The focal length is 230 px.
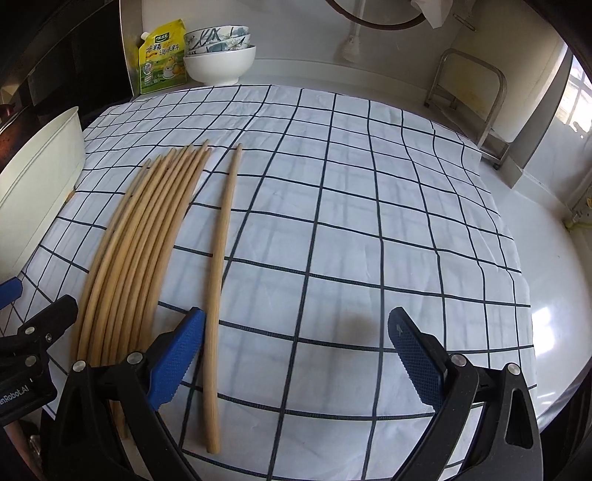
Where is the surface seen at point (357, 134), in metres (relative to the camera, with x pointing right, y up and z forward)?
(0.070, 0.139, 0.235)

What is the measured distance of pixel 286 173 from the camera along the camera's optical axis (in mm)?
181

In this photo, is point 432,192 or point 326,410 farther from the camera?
point 432,192

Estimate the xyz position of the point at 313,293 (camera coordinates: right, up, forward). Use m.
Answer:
(0.009, -0.023, 0.127)

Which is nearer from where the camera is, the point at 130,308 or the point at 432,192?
the point at 130,308

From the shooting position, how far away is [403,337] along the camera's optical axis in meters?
0.090

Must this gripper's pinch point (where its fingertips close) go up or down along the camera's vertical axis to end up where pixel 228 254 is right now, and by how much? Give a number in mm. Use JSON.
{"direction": "up", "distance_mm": 35}

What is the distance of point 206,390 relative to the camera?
0.300 ft

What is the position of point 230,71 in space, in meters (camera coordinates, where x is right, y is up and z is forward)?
(-0.114, 0.310, 0.284)

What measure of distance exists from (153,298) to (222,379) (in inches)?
2.40

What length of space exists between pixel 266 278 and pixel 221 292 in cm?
2.8

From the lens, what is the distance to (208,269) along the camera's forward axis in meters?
0.130

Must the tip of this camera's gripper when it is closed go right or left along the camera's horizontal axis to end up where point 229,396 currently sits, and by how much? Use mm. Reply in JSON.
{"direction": "left", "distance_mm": 34}

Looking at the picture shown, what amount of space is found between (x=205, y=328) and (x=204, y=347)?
0.033 ft

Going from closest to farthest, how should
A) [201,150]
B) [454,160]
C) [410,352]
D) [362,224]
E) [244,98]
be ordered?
[410,352], [362,224], [201,150], [454,160], [244,98]

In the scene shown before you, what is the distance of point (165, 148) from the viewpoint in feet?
0.650

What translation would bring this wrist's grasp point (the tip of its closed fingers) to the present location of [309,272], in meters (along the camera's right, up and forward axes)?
(0.006, 0.025, 0.005)

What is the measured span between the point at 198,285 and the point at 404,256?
13.5 cm

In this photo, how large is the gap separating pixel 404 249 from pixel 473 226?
0.098 metres

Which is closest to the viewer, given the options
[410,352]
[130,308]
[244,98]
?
[410,352]

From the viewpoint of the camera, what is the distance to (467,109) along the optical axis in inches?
12.23

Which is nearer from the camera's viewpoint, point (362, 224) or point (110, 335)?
point (110, 335)

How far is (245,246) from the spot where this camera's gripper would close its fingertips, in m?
0.054

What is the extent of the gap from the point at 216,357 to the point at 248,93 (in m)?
0.326

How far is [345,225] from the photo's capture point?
15.6 centimetres

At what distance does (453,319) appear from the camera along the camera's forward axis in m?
0.121

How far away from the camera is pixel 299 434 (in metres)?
0.084
